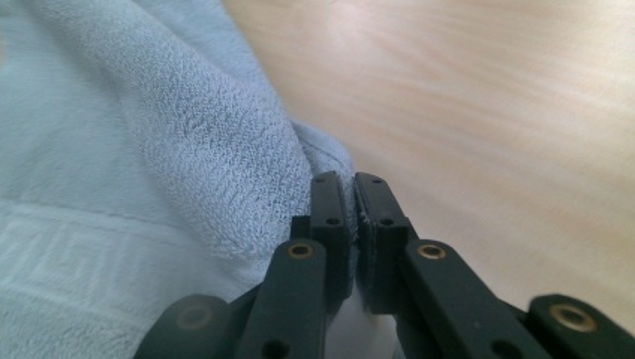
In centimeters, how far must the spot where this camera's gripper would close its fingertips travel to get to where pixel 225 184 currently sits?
4.4

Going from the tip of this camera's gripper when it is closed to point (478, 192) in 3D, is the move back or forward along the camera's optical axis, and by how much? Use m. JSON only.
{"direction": "forward", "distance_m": 0.044}

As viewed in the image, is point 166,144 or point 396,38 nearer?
point 166,144

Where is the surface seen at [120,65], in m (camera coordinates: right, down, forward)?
(-0.103, -0.060, 0.169)

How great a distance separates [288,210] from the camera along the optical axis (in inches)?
4.43

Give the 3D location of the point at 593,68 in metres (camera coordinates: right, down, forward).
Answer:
(0.158, -0.064, 0.185)

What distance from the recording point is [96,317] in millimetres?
127

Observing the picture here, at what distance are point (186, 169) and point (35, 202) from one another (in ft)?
0.363

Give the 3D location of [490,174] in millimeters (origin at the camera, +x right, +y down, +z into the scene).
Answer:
(86, -2, 160)

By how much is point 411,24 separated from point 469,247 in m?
0.164

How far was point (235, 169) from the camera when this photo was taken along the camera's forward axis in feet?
0.413

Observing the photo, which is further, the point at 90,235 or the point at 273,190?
the point at 90,235

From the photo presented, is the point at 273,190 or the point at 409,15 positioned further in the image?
the point at 409,15

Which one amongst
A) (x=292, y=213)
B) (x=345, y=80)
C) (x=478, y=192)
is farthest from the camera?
(x=345, y=80)

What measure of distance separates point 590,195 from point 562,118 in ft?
0.150

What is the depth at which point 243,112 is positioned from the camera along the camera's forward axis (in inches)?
5.71

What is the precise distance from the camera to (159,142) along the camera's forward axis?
14.4cm

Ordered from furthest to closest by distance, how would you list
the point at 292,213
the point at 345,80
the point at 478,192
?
the point at 345,80 > the point at 478,192 > the point at 292,213

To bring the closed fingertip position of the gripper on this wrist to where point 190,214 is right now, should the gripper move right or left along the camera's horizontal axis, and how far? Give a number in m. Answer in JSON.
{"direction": "left", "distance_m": 0.057}

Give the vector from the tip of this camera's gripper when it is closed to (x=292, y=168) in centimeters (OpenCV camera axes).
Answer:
(-1.8, -1.1, 1.3)

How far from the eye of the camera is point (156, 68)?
0.163 m

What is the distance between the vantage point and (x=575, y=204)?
0.146 m

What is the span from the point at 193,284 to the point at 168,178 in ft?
0.146

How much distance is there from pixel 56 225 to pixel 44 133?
0.069m

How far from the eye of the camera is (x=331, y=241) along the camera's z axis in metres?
0.079

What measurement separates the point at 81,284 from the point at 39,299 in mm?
15

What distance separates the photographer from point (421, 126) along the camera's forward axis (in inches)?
7.18
